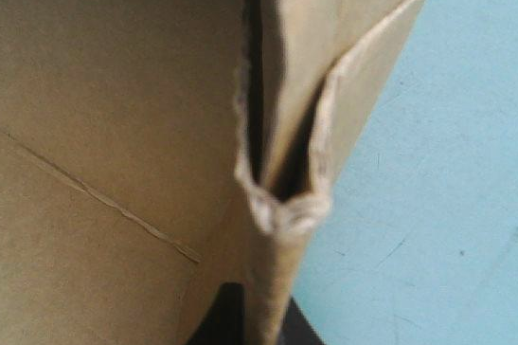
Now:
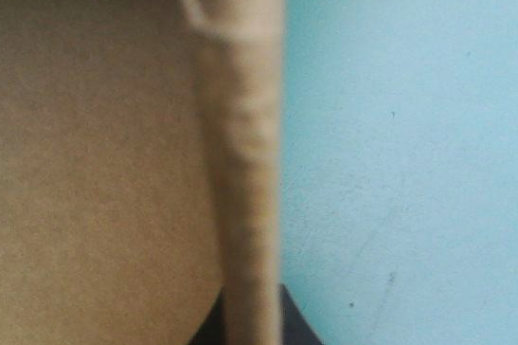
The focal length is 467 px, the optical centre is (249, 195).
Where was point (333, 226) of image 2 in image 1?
[451, 146]
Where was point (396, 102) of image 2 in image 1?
out of view
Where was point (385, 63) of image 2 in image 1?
out of view
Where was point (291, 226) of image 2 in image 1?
[395, 135]
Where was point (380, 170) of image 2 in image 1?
out of view
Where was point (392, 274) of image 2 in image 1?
[512, 223]
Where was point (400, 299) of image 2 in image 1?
[514, 256]
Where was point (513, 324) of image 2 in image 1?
out of view
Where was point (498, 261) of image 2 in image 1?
out of view
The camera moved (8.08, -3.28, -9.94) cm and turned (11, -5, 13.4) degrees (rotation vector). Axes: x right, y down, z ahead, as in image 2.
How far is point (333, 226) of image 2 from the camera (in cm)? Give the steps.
Same point in image 1: (451, 146)
Lens distortion: small
Without the rotation = (451, 146) rotated by (-11, 5, -13.4) degrees = (491, 183)
Shift in x = 491 - 333 = 158 px
Pixels from centre = 491 - 249 = 242 px
Depth = (focal length · move right - pixels from centre · move ahead) / shift = (467 · 8.08 - 242 · (-9.94)) / 158 = (3773.36 - (-2405.48)) / 158 = 6178.84 / 158 = 39.1 cm
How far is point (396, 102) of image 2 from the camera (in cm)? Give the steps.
Same point in image 1: out of view, so can't triangulate
Estimated depth ≈ 42.2 cm
